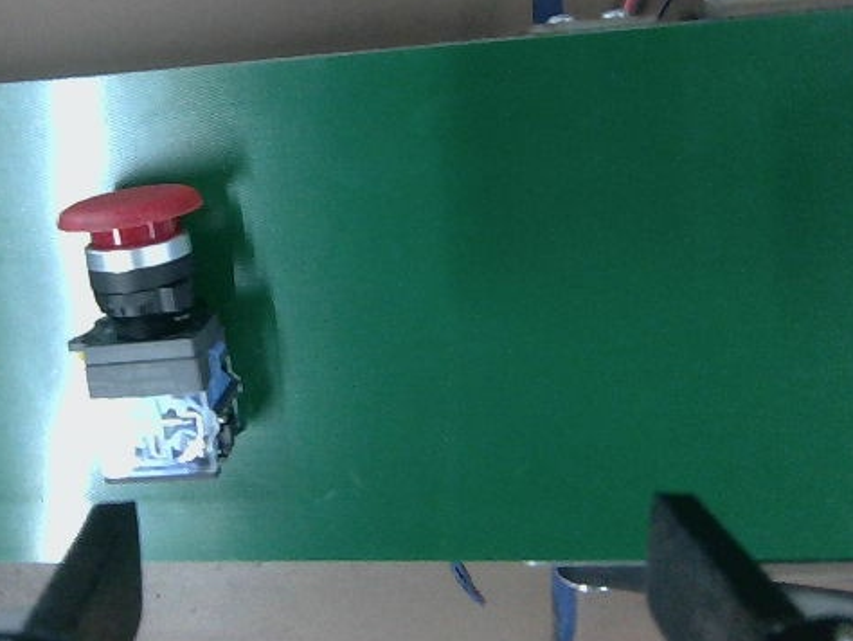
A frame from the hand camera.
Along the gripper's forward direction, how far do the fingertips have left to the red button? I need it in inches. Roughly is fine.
3 inches
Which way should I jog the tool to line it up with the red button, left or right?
Left
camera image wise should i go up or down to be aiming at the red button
Up
